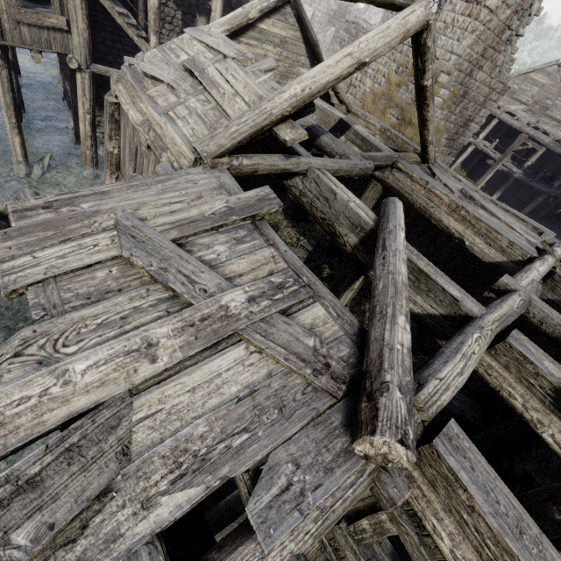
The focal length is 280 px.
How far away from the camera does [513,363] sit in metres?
4.06

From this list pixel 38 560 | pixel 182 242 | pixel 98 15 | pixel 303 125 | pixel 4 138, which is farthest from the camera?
pixel 4 138

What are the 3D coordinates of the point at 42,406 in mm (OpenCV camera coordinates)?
(-1844, 975, 2174)

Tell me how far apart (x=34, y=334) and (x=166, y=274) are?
1225mm

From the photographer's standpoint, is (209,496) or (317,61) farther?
(317,61)

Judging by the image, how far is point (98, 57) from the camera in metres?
11.6

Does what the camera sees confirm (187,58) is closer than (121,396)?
No

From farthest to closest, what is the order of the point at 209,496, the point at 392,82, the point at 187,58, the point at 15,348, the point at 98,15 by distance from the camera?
the point at 392,82, the point at 98,15, the point at 187,58, the point at 209,496, the point at 15,348

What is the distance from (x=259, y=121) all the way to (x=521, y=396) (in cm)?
588

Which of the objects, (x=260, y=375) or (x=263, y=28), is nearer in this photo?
(x=260, y=375)

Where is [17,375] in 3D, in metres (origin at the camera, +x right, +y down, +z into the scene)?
(-2.12, 0.77, 2.26)

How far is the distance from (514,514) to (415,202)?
761cm

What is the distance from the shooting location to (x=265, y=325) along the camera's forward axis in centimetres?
291

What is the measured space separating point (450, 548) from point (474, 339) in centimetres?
222

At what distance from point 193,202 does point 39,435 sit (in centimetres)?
299

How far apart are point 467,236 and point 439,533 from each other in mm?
7009

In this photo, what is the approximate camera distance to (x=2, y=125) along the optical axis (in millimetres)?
13352

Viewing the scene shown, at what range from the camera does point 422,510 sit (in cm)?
271

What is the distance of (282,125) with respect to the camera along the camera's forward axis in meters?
5.12

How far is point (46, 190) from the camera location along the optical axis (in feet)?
36.9

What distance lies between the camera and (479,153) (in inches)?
965

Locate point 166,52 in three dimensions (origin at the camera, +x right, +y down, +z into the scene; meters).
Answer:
(-2.80, -5.64, 6.93)

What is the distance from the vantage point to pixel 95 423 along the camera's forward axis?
6.97 feet
